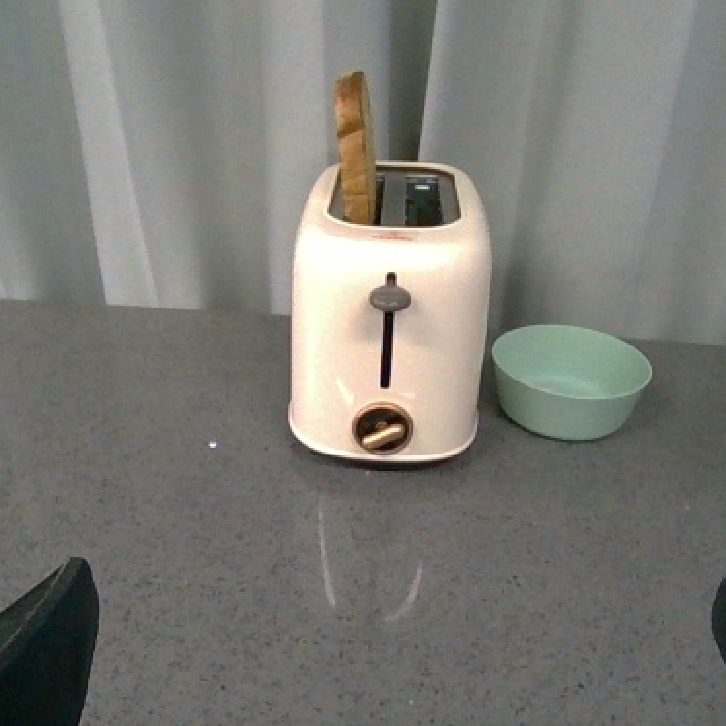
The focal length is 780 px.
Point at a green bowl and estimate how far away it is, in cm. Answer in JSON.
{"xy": [557, 366], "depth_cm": 65.6}
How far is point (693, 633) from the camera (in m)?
0.420
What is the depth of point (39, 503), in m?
0.512
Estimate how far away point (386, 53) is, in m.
0.638
